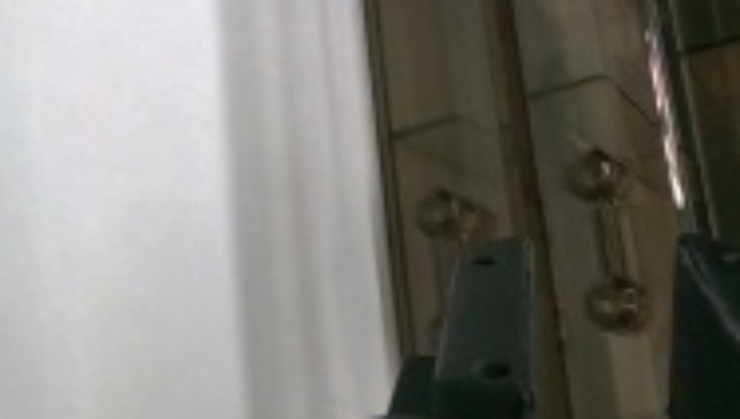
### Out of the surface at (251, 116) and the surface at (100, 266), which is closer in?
the surface at (100, 266)

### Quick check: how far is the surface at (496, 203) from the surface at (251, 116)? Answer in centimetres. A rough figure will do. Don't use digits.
five centimetres

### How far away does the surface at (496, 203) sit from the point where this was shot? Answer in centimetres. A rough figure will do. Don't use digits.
eighteen centimetres

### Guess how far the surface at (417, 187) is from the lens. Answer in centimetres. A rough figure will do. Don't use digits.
nineteen centimetres

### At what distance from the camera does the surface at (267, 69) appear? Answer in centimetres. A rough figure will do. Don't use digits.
eighteen centimetres

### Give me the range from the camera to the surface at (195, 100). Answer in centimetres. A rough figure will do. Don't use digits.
sixteen centimetres

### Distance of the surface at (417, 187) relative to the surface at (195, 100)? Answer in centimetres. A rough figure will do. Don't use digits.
six centimetres

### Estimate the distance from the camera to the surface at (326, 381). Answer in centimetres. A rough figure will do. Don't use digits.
seventeen centimetres

